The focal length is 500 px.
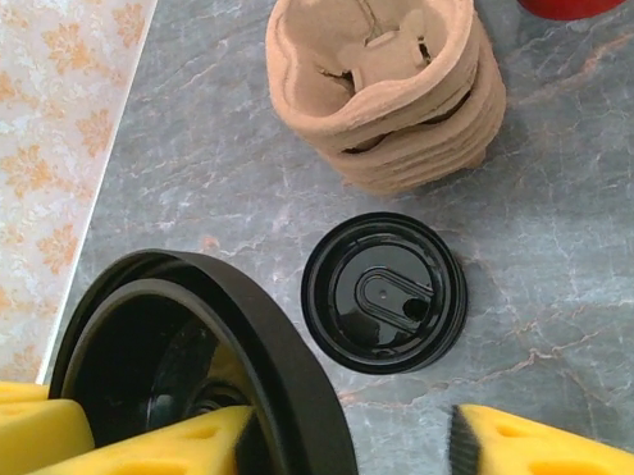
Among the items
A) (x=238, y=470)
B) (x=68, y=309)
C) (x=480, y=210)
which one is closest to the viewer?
(x=238, y=470)

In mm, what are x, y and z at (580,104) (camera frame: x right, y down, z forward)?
(161, -81, 293)

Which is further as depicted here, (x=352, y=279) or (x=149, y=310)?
(x=352, y=279)

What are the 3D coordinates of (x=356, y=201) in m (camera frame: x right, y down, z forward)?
(0.029, -0.026, 0.363)

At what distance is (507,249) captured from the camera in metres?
0.30

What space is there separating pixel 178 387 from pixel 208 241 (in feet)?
1.04

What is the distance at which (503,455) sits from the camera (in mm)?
68

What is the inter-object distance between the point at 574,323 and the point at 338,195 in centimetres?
18.3

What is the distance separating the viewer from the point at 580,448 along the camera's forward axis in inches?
2.72

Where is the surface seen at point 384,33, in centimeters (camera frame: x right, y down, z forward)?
(3.9, -11.5, 28.0)

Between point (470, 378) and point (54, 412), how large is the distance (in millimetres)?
240

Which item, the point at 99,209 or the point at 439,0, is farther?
the point at 99,209

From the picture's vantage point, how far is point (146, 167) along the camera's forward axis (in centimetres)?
50.2

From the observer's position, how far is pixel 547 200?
29.1 cm

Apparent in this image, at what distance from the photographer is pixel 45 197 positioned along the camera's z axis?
1.889 ft

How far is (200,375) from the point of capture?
4.84 inches

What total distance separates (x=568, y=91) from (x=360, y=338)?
199mm

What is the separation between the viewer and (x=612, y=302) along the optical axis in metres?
0.26

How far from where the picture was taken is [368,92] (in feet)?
0.75

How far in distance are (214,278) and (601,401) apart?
24.9 cm

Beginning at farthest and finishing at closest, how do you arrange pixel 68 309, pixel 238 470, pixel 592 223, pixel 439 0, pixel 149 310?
pixel 68 309 → pixel 592 223 → pixel 439 0 → pixel 149 310 → pixel 238 470

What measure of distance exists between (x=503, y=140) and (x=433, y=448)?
0.647ft

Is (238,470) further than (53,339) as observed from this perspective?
No
